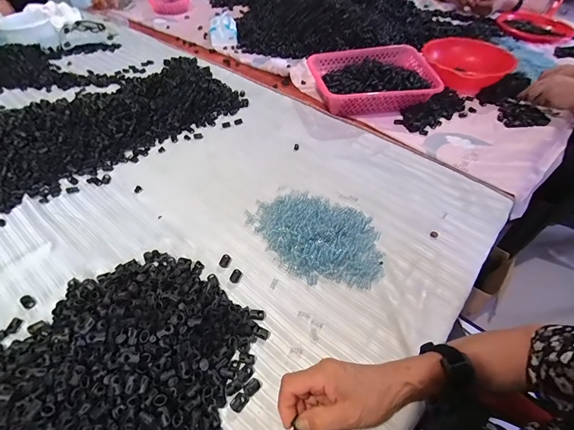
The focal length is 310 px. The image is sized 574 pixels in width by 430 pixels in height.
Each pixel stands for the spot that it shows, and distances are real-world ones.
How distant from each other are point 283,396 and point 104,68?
39.75 inches

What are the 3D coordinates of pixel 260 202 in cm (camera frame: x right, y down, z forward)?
(-5.0, -2.4, 57.7)

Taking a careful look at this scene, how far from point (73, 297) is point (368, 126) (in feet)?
2.234

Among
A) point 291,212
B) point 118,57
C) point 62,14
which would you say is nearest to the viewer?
point 291,212

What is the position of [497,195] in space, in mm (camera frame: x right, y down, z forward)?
(424, -40, 627)

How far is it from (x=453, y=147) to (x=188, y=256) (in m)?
0.636

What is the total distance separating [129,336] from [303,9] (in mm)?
1044

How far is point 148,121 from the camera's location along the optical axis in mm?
694

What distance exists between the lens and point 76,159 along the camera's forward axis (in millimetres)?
624

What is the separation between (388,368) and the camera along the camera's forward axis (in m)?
0.329

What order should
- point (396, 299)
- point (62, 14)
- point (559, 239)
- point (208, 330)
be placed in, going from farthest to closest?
point (559, 239)
point (62, 14)
point (396, 299)
point (208, 330)

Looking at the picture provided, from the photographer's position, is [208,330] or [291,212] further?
[291,212]

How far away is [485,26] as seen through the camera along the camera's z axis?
1287 mm

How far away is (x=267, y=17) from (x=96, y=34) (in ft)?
1.928

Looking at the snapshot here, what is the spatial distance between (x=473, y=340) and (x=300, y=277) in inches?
9.30

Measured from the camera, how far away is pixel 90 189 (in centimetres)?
59.4

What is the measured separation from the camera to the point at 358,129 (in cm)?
75.4

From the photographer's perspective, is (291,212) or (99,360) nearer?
(99,360)

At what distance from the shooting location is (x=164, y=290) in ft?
1.404

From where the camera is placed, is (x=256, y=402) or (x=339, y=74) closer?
(x=256, y=402)

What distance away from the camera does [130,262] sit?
1.545 feet

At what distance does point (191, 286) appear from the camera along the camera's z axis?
1.448ft

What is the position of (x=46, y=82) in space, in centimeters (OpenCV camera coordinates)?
(-65.3, -36.1, 84.5)
